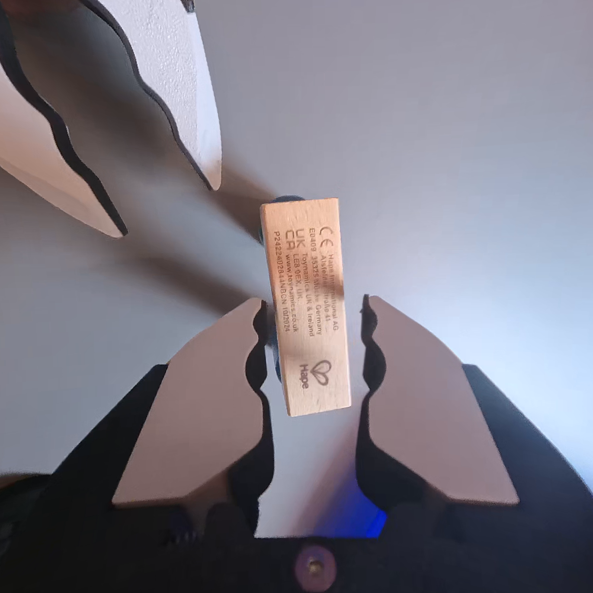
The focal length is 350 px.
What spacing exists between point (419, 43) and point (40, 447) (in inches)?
13.65

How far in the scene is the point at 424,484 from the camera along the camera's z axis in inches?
2.37

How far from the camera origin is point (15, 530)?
219 mm

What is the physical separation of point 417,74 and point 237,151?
118 millimetres

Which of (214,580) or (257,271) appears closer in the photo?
(214,580)

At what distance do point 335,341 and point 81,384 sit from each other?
177 millimetres

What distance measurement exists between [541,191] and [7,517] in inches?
16.19

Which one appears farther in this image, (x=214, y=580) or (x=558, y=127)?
(x=558, y=127)

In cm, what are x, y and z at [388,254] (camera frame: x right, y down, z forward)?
(6.4, -2.8, 23.7)

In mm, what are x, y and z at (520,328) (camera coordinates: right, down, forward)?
(175, 26, 259)

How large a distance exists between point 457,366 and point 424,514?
0.043 m

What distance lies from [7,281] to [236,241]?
13.2 centimetres

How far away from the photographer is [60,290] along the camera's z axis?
0.711ft

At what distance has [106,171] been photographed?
0.209m

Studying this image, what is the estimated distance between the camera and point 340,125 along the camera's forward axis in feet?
0.719

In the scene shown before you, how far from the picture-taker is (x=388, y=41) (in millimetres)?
214

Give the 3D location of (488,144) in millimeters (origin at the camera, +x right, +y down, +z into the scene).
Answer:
(128, -99, 231)

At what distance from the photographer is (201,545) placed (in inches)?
1.98

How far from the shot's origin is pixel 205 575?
0.153ft

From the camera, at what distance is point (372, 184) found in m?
0.228
